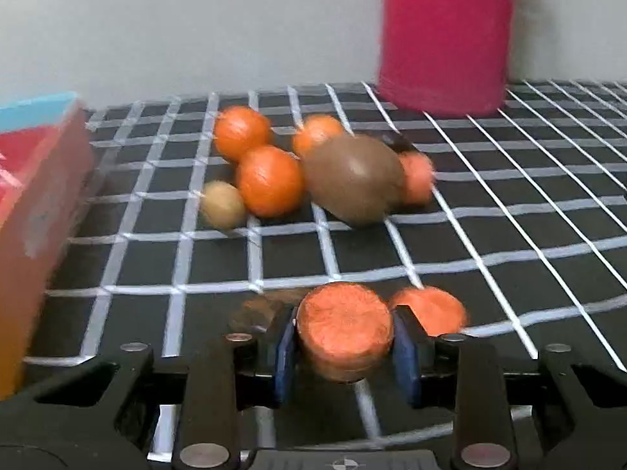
### If a claw at its widest opening fit the small tan nut located at 222,205 with no room to spare, could it pick up the brown kiwi?
(A) yes
(B) no
(B) no

### Someone says the small tan nut located at 222,205 is farther from the camera than the orange carrot chunk. Are they right?
(A) yes
(B) no
(A) yes

### Subtracting the camera distance of the brown kiwi from that of the orange carrot chunk, is the result negative or positive?
(A) positive
(B) negative
(B) negative

### Reading this image like a line of Arabic text, which would you reach first, the brown kiwi or the small tan nut located at 222,205?
(A) the brown kiwi
(B) the small tan nut
(A) the brown kiwi

### Pushing the small tan nut located at 222,205 in a straight line until it touches the brown kiwi: which way does the small tan nut located at 222,205 travel in the camera's view, left or right?
(A) right
(B) left
(A) right

### At the same range, which of the small tan nut located at 222,205 or the brown kiwi would return more points to a depth camera?
(A) the brown kiwi
(B) the small tan nut
(A) the brown kiwi

